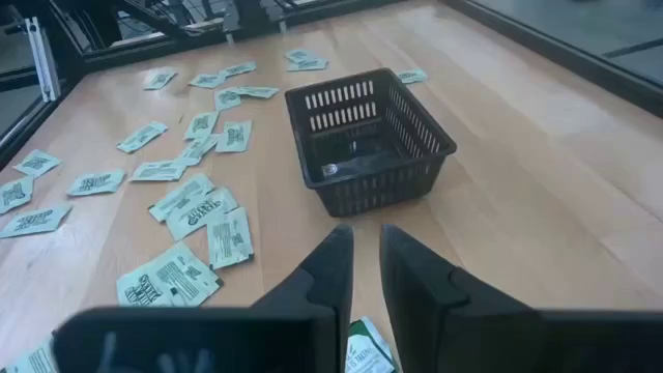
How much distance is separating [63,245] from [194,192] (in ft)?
0.408

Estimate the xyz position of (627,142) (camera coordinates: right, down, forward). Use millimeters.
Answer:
(268, -42, 299)

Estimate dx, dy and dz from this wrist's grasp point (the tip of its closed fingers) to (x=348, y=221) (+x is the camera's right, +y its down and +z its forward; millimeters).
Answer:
(4, 9, 168)

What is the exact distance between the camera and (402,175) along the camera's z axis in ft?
0.819

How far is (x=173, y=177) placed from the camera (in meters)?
0.358

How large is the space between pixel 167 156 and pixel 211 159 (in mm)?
62

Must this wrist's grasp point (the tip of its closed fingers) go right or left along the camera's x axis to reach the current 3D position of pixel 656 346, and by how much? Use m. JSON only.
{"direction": "right", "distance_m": 0.024}

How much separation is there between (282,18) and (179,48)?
0.215m

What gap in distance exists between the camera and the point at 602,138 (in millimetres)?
306

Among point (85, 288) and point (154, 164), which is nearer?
point (85, 288)

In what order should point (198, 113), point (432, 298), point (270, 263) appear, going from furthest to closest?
point (198, 113) > point (270, 263) > point (432, 298)

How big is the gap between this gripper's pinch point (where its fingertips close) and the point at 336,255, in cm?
3.3

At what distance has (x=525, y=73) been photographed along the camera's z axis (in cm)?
40.6

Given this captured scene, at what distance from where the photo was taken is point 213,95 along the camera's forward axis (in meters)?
0.492

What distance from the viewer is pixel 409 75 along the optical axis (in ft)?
1.457

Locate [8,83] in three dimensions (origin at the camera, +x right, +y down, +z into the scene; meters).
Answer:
(-0.630, -0.206, 0.649)

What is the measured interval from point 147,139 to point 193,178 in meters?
0.130

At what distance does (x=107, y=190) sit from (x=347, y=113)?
0.903ft

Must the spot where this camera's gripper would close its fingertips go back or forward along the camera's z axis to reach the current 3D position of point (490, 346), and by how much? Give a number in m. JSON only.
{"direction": "back", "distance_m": 0.064}

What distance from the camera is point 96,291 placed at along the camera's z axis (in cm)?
26.3

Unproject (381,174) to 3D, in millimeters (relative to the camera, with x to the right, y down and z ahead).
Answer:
(37, -10, 241)

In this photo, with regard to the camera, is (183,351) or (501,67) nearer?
(183,351)

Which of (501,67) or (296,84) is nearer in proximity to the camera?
(501,67)

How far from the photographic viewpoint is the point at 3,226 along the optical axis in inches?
13.40

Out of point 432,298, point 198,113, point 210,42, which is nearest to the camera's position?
point 432,298

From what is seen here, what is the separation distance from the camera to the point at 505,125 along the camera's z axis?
0.340 meters
